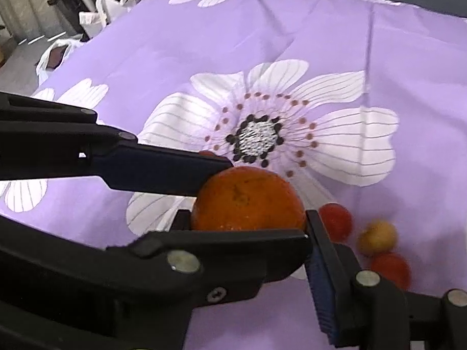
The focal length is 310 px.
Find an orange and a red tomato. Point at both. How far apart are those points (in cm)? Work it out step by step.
Orange: pixel (242, 198), depth ≈ 10.0 cm
Red tomato: pixel (335, 217), depth ≈ 20.4 cm
Gap across the image ≈ 6.9 cm
Depth gap = 20.4 - 10.0 = 10.4 cm
Straight-line distance = √(gap across the image² + depth gap²) = √(6.9² + 10.4²) = 12.5 cm
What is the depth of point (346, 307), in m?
0.068
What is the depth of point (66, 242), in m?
0.049
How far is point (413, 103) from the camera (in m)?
0.274
